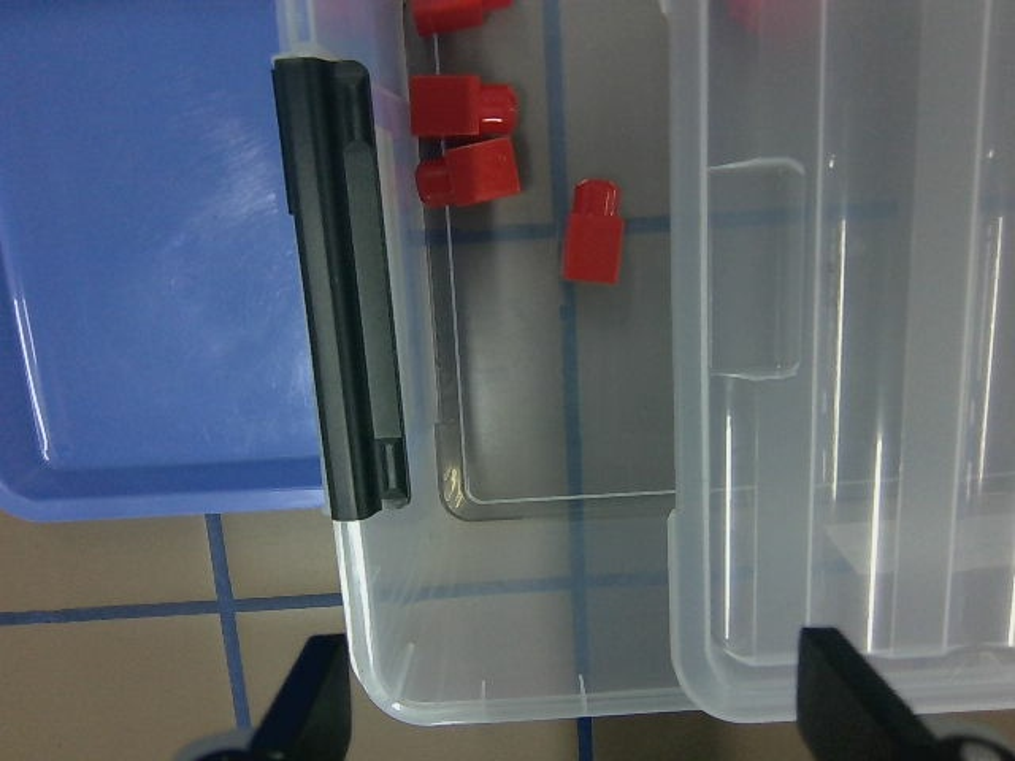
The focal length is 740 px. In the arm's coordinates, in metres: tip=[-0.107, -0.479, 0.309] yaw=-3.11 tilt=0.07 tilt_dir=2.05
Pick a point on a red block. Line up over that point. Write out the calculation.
Red block: at (593, 241)
Spot straight below the gripper: (519, 388)
Error right in the image ~ 0.043 m
Error up in the image ~ 0.090 m
Image right, in the arm's axes = (cos(yaw), sin(yaw)) = (cos(-3.11), sin(-3.11)) = (-1.000, -0.032)
Image up, in the arm's axes = (-sin(yaw), cos(yaw)) = (0.032, -1.000)
Move = error right * image right + error up * image up = 0.043 * (-1.000, -0.032) + 0.090 * (0.032, -1.000) = (-0.040, -0.091) m
Target = tip + move = (-0.107, -0.479) + (-0.040, -0.091) = (-0.147, -0.570) m
Distance to move = sqrt((-0.040)**2 + (-0.091)**2) = 0.099 m
Already lined up (within 0.02 m)? 0.099 >= 0.02, so no
